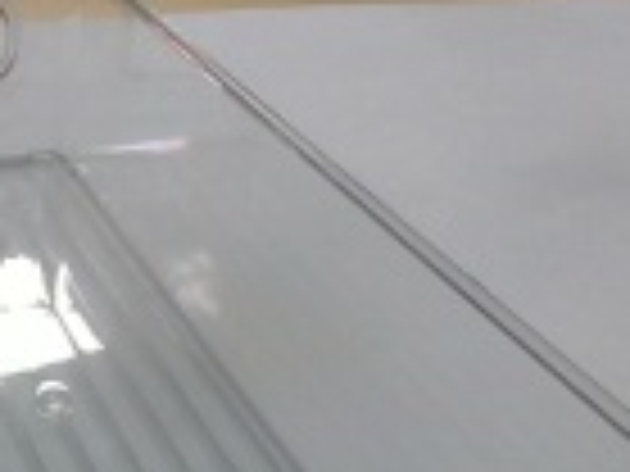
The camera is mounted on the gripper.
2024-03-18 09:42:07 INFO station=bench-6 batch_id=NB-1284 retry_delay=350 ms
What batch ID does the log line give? NB-1284
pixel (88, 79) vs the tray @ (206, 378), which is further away pixel (88, 79)
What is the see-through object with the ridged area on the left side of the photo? It looks like a piece of clear plastic, perhaps a tray or a lid.
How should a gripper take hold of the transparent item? Grip it gently by its thin straight edge, without squeezing hard, so that it doesn't crack or slip.
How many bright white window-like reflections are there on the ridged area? One, split by a dark line.
